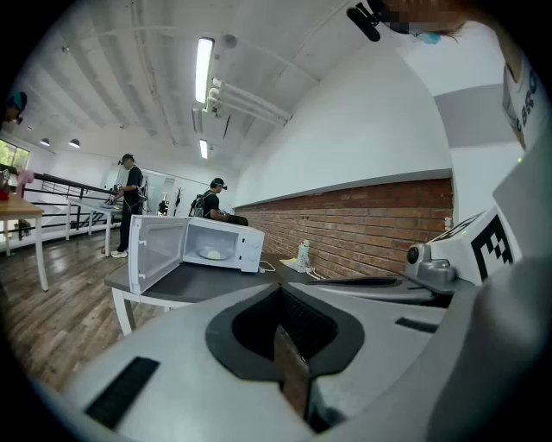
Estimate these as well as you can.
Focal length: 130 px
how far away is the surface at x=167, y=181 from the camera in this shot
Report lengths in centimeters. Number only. 389.4
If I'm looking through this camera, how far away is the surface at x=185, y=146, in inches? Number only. 157.5
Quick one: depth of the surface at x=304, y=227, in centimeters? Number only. 129.1
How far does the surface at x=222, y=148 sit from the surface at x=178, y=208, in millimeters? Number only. 2696
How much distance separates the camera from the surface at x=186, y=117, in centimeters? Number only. 251.3
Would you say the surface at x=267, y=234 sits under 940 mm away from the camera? No.
